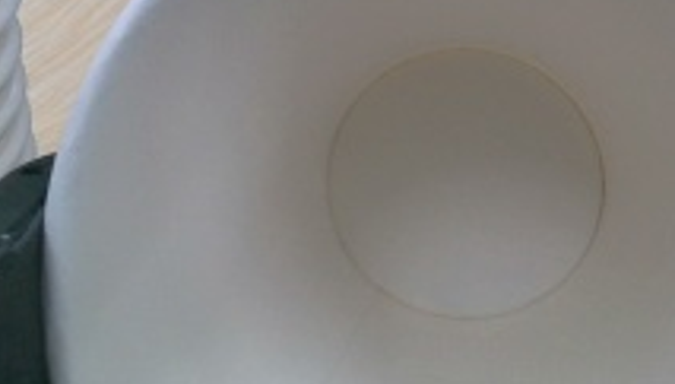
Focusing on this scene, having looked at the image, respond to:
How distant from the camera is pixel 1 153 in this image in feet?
0.54

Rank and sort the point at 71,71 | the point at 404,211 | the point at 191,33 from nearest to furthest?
the point at 191,33 < the point at 404,211 < the point at 71,71

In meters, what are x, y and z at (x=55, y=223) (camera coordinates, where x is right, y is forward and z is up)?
(-0.028, 0.070, -0.003)

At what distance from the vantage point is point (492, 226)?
0.11 meters

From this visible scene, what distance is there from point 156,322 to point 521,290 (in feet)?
0.19

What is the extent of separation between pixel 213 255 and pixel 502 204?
0.05m

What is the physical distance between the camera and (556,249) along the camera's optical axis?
107mm

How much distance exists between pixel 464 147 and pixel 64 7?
32.1cm

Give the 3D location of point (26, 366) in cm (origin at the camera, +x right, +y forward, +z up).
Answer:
(-3.1, 7.0, -1.7)

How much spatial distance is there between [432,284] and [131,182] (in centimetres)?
5.8

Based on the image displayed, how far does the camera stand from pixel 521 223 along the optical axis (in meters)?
0.11

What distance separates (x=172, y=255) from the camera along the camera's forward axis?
0.277 ft

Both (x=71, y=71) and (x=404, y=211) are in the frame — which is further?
(x=71, y=71)

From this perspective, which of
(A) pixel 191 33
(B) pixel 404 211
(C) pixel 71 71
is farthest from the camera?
(C) pixel 71 71

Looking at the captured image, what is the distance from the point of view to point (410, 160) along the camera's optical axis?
0.11 meters

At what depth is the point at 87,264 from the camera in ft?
0.24

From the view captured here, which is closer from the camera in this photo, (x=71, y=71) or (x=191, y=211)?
(x=191, y=211)

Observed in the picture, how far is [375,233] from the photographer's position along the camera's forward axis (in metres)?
0.12

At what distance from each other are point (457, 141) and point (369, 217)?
0.02 meters

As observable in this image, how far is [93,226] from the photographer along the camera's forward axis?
74 mm

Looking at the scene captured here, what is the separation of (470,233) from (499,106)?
22mm

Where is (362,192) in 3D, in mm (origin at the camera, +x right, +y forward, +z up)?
(4, 112, 0)
